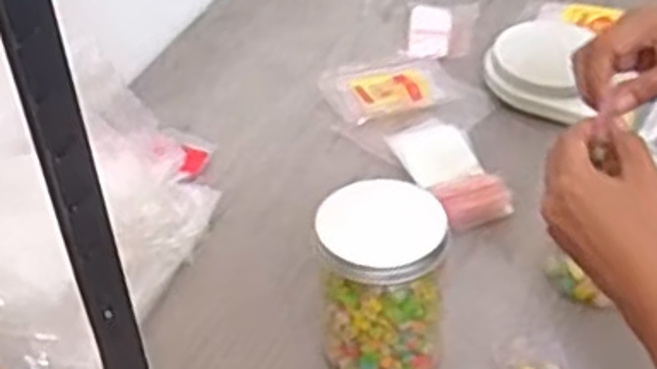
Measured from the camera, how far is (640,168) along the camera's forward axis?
0.629 metres

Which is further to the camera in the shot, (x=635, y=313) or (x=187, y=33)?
(x=187, y=33)

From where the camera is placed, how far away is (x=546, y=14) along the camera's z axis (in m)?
1.102

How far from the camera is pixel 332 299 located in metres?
0.677

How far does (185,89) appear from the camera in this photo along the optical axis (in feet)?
3.438

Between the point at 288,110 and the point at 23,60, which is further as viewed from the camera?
the point at 288,110

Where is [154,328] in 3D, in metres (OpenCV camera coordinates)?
(-0.137, 0.114, 0.766)

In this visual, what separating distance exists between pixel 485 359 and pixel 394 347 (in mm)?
89

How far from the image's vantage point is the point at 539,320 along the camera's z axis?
0.759 metres

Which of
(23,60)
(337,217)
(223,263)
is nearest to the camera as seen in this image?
(23,60)

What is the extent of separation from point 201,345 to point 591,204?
12.60 inches

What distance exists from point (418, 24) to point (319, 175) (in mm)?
278

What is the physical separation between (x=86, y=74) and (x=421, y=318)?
1.119 ft

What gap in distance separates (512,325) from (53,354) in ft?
1.130

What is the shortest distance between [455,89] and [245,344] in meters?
0.390

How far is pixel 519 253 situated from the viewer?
0.829 meters

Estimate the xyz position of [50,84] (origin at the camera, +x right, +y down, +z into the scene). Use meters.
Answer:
(-0.116, -0.042, 0.406)

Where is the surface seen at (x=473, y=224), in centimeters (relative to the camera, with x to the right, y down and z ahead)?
(12.4, 3.4, 83.9)

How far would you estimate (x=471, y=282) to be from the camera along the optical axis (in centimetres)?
80.2

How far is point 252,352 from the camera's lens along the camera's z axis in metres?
0.755

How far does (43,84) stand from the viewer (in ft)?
1.317

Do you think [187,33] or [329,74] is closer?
[329,74]

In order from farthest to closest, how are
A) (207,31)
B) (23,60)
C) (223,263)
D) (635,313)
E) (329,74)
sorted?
1. (207,31)
2. (329,74)
3. (223,263)
4. (635,313)
5. (23,60)
